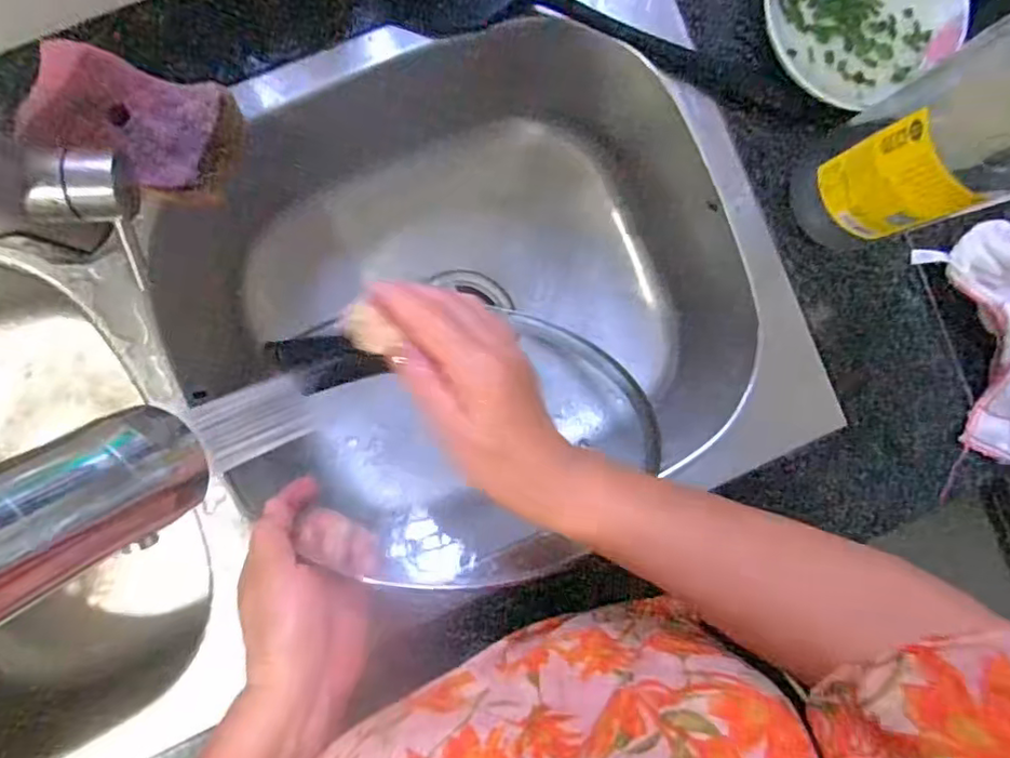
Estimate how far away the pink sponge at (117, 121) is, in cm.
40.9
